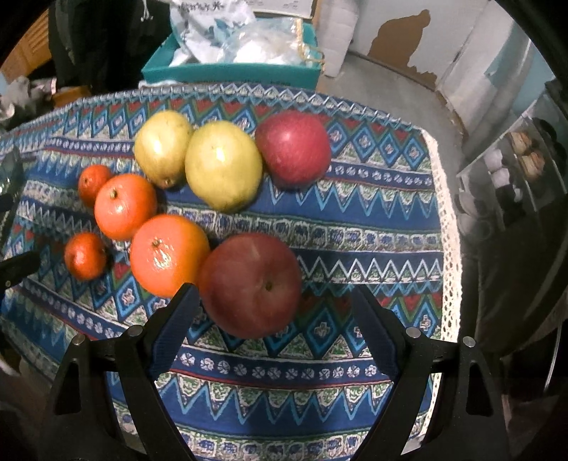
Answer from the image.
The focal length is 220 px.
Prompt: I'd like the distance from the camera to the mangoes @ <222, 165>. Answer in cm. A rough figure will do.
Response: 16cm.

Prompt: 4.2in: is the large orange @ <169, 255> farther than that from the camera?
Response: Yes.

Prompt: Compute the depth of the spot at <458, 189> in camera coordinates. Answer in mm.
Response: 732mm.

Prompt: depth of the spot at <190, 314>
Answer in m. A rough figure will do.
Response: 0.10m.

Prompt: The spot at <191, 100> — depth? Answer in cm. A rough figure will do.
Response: 22cm.

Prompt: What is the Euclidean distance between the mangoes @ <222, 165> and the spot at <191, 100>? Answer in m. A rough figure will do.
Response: 0.14m.

